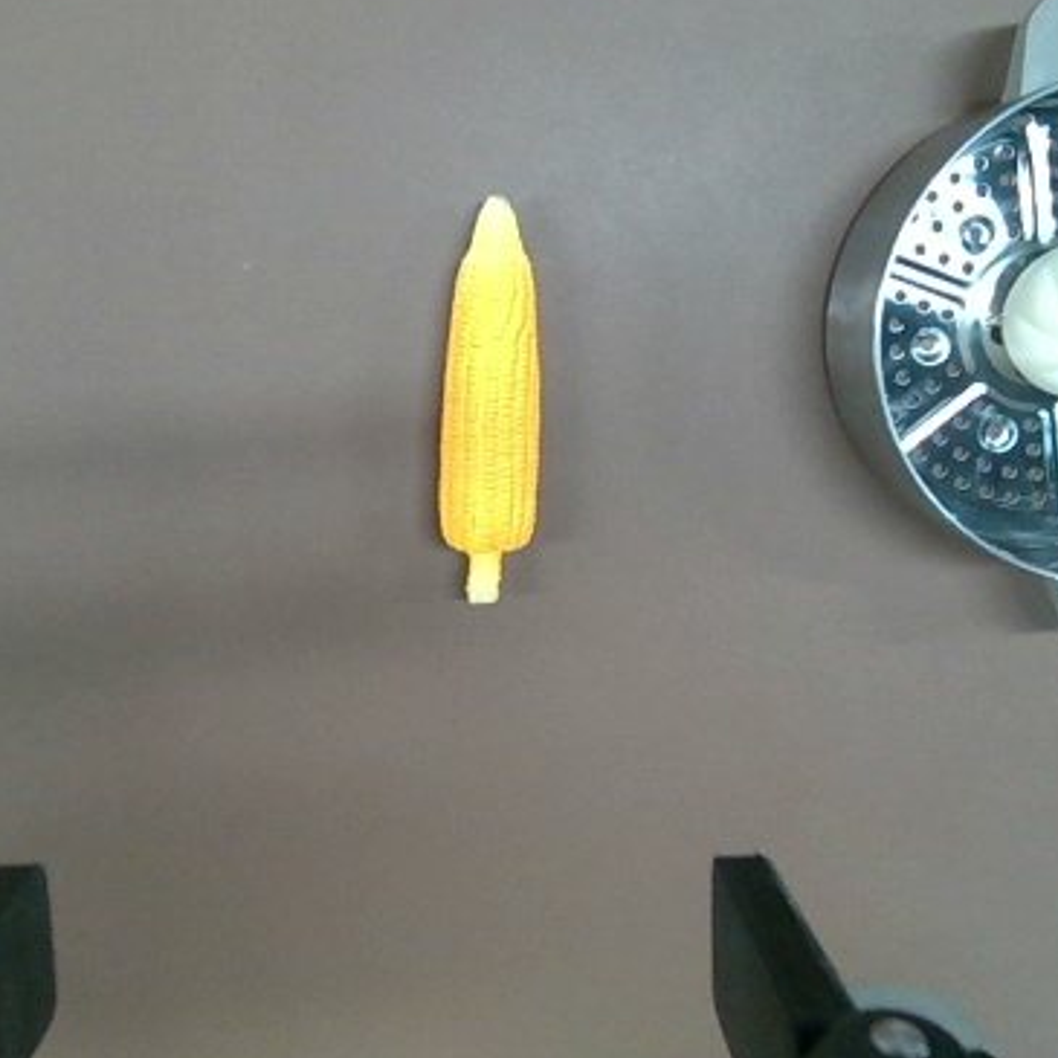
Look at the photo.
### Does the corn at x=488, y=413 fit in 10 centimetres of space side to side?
Yes.

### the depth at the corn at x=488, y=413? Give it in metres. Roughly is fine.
Maybe 0.56 metres.

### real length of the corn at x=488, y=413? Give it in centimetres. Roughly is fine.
21 centimetres, roughly.

